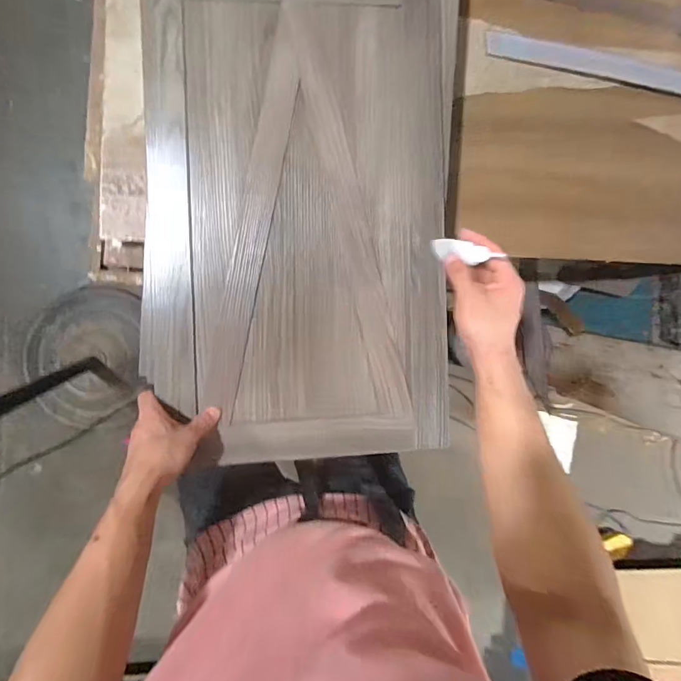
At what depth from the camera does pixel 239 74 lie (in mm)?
536

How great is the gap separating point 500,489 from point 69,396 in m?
1.182

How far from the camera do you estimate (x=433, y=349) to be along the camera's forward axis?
626 millimetres

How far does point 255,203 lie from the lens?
562 millimetres

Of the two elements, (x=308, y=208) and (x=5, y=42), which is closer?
(x=308, y=208)

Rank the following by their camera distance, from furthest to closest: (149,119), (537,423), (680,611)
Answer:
(680,611)
(149,119)
(537,423)

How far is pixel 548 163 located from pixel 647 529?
4.980 feet

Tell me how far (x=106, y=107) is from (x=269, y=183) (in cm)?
30.8

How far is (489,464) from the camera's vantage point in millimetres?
454

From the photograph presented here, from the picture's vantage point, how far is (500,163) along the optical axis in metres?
0.728

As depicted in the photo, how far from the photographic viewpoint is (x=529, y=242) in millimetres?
775

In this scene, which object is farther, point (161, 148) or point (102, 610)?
point (161, 148)

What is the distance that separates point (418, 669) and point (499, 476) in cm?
20.1

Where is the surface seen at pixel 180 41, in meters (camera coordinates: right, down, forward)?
(-0.206, -0.385, 0.516)

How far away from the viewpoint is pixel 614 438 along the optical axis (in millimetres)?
1602

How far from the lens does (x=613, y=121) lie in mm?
737

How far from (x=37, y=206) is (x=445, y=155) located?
1656 millimetres

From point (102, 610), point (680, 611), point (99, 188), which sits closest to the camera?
point (102, 610)

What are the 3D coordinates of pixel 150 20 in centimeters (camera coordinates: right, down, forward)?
(-24.1, -40.6, 50.5)

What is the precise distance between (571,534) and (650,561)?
1.697 m

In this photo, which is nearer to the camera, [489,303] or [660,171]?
[489,303]

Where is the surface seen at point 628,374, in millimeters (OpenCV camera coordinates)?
(593, 60, 957)

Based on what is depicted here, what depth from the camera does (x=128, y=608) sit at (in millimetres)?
409
